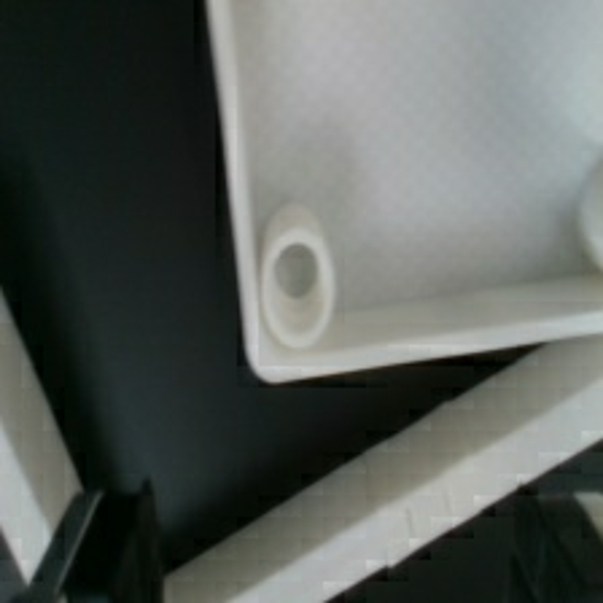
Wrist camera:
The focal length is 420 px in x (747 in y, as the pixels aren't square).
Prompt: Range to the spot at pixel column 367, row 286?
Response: Approx. 22.1 centimetres

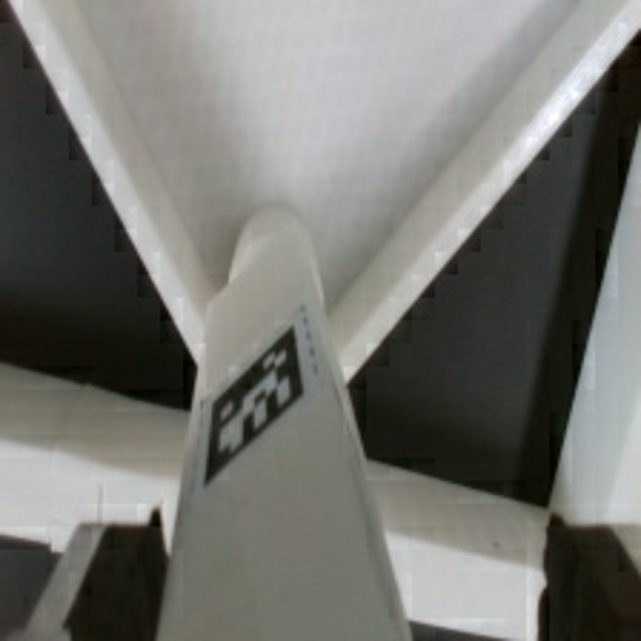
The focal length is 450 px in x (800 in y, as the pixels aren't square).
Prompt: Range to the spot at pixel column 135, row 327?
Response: Approx. 17.6 centimetres

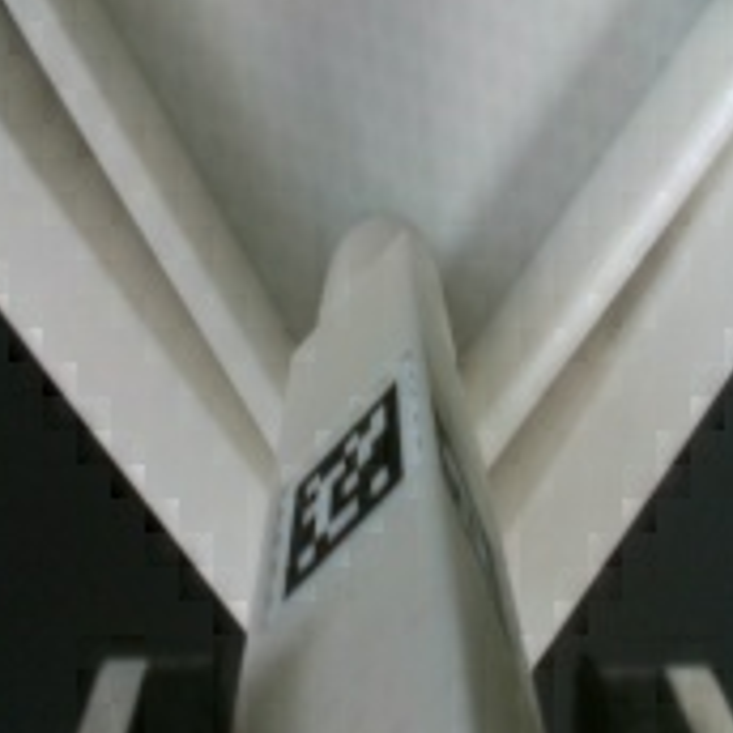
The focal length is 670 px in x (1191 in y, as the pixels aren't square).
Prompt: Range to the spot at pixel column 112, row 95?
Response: Approx. 14.6 centimetres

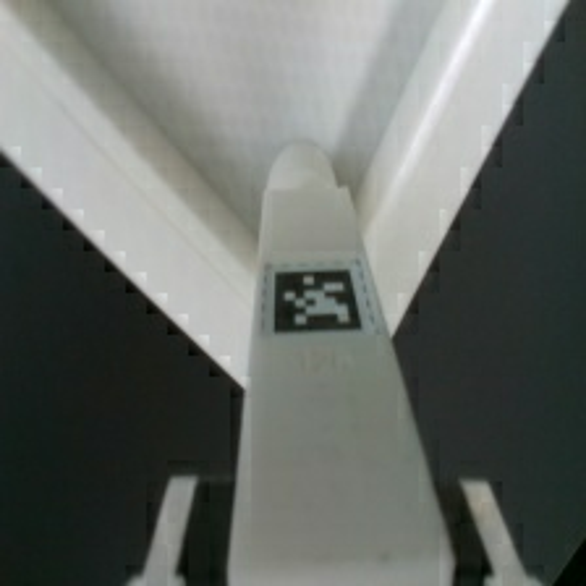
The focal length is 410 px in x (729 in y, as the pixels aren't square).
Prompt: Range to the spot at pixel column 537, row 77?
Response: Approx. 18.3 centimetres

